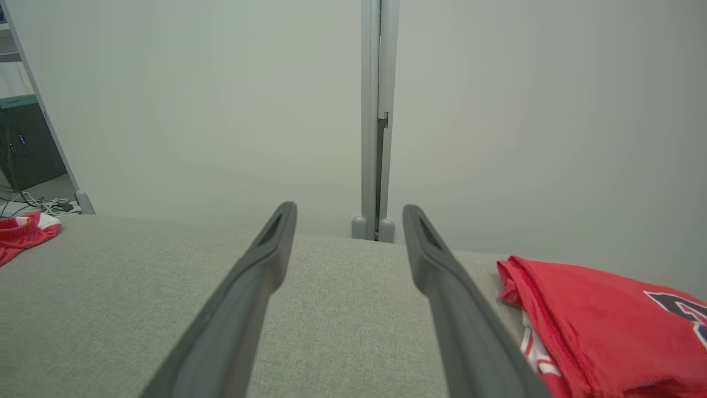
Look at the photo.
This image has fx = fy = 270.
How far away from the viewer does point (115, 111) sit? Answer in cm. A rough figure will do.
About 71 centimeters.
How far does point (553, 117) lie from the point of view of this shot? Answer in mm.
It's roughly 492 millimeters from the lens.
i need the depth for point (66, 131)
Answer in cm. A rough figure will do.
78 centimeters, roughly.
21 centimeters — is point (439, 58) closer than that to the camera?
No.
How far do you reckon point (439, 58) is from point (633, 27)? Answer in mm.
Looks like 312 millimeters.
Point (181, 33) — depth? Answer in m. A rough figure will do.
Estimated at 0.58 meters.
